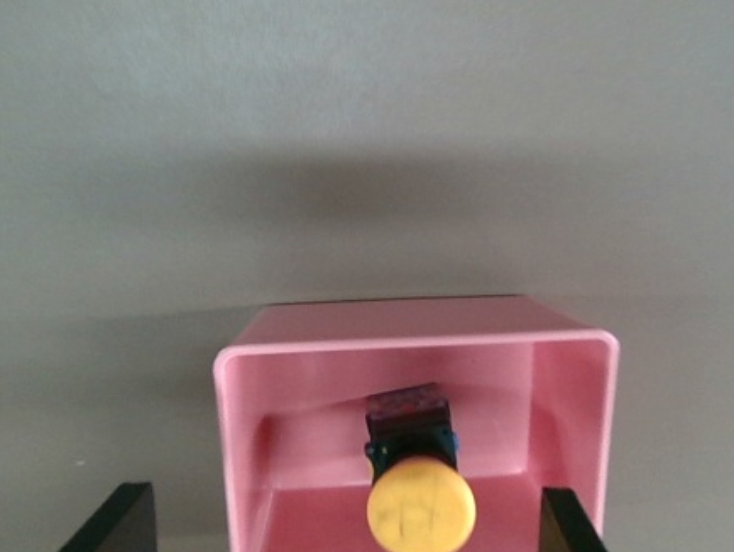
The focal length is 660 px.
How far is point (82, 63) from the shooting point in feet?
0.860

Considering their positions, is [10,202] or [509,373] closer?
[10,202]

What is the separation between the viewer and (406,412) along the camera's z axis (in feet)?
0.930

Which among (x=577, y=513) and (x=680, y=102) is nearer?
(x=577, y=513)

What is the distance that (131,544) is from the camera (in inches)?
5.48

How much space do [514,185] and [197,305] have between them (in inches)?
5.88

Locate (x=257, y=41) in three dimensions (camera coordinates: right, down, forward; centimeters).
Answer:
(-4.4, -9.5, 26.4)

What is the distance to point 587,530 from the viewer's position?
126 millimetres

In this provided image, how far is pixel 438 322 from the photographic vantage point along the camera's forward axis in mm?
249

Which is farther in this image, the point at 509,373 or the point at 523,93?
the point at 509,373

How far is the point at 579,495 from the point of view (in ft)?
0.866

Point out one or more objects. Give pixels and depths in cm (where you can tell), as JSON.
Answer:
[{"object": "yellow cap", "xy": [420, 510], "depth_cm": 23.0}, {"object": "bin", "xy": [410, 344]}]

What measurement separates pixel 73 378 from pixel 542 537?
22.7 cm

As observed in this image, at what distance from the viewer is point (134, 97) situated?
26.7 cm

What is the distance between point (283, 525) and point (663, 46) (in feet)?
0.880

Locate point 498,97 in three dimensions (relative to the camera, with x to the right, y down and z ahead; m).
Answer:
(0.056, -0.076, 0.276)

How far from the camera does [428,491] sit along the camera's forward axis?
23.0cm
